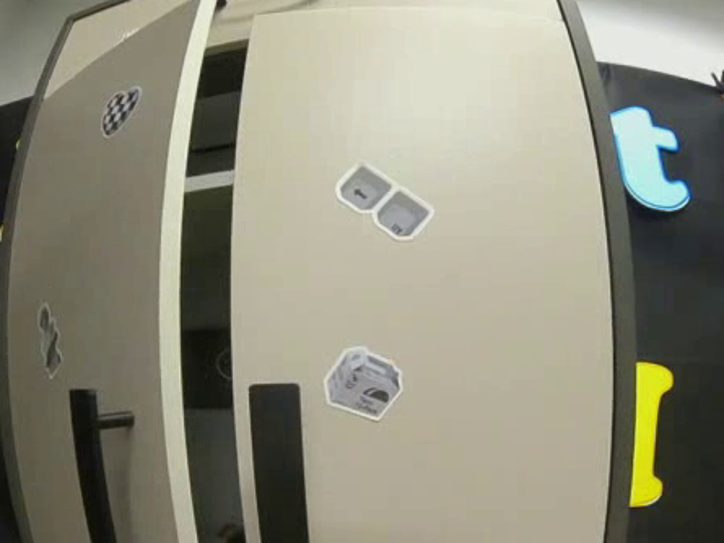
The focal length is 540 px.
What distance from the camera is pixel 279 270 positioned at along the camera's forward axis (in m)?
0.35

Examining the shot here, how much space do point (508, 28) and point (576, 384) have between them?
0.32 meters

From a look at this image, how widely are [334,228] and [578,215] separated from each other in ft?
0.54

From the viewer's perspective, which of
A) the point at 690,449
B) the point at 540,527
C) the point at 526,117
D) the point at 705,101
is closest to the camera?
the point at 540,527

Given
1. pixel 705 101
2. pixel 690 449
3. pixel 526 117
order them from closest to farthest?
pixel 526 117
pixel 690 449
pixel 705 101

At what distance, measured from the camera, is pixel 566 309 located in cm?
32.4

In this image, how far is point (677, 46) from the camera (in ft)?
3.67

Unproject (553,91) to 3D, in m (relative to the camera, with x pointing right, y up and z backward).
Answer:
(0.140, 0.164, -0.362)

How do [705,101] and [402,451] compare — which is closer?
[402,451]

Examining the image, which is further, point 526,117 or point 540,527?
point 526,117

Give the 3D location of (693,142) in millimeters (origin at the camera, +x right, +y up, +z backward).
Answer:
(757, 400, -1029)

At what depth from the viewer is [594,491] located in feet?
0.97

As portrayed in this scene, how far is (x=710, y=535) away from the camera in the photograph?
2.717ft

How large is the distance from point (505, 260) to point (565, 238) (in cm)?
4.7

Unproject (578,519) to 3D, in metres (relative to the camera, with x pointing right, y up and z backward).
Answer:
(0.147, -0.183, -0.291)

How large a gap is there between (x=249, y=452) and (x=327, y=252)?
0.16m

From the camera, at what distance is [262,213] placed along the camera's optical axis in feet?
1.18

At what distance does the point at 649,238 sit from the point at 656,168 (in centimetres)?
18.8

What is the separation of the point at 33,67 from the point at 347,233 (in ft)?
4.45

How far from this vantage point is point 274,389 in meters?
0.33

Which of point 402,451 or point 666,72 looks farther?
point 666,72

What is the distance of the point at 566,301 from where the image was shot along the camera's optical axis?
0.33 meters

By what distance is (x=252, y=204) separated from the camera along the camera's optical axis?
0.36 metres
